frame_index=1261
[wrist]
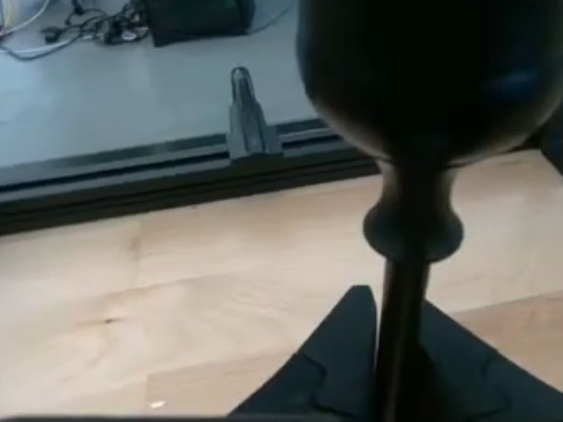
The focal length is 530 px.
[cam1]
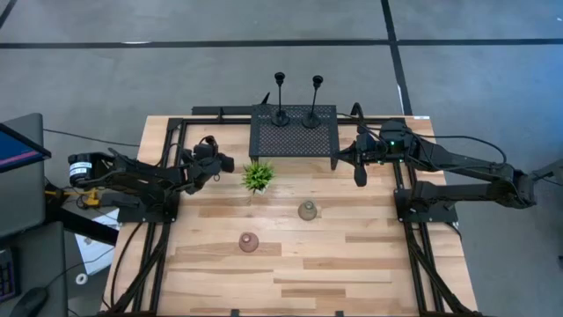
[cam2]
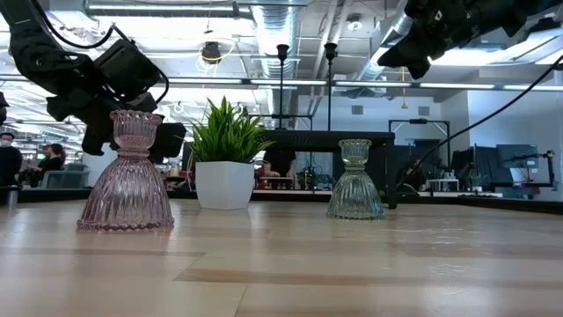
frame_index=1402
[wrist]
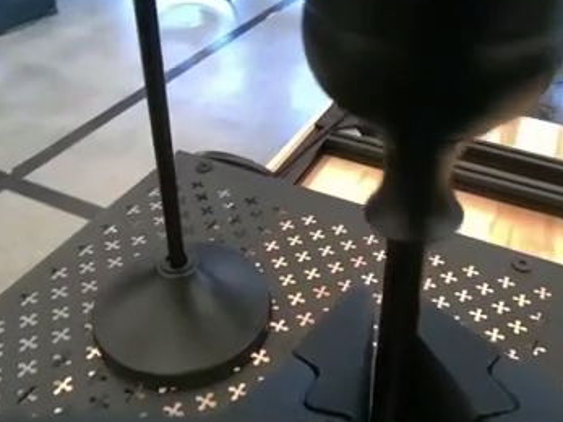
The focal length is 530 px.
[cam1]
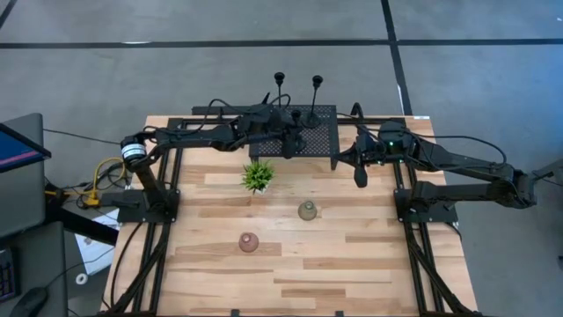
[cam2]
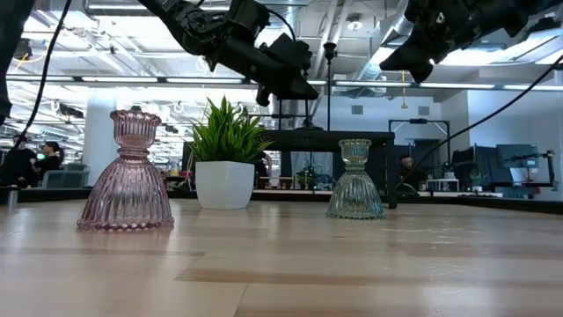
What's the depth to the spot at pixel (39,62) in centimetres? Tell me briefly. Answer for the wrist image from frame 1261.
Around 202.9 cm.
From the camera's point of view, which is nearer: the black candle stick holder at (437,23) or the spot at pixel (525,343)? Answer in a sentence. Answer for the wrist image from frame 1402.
The black candle stick holder at (437,23) is in front.
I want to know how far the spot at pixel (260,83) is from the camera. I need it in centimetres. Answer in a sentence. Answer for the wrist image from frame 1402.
It's roughly 255.8 cm from the lens.
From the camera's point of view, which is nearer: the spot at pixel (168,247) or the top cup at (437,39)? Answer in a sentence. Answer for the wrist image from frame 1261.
The nearer one is the top cup at (437,39).
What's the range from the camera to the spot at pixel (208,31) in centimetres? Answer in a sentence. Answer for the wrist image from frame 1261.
The depth is 209.4 cm.
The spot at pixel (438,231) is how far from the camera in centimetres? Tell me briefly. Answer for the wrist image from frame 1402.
About 7.1 cm.
